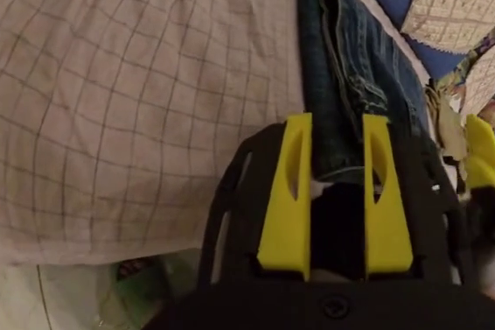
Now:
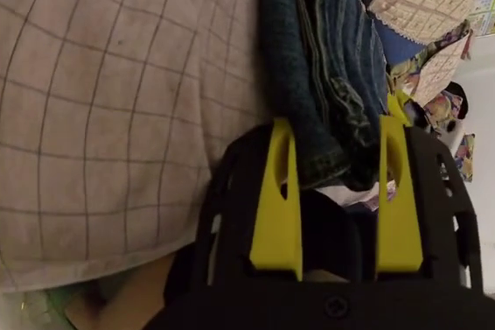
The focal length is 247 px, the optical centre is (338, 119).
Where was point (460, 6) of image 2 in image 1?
[489, 9]
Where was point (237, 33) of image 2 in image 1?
[292, 75]
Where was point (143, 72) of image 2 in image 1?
[245, 103]
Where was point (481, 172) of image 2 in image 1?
out of view
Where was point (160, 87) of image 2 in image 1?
[254, 110]
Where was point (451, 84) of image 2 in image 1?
out of view
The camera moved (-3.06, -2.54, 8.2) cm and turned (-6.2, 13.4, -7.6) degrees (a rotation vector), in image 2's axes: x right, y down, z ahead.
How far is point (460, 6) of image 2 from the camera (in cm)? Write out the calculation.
Same point in image 1: (489, 9)
Lens distortion: too large to triangulate
Estimated depth ≈ 126.8 cm
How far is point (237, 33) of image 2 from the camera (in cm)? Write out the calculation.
Same point in image 1: (292, 75)
Lens distortion: too large to triangulate
Estimated depth ≈ 16.8 cm
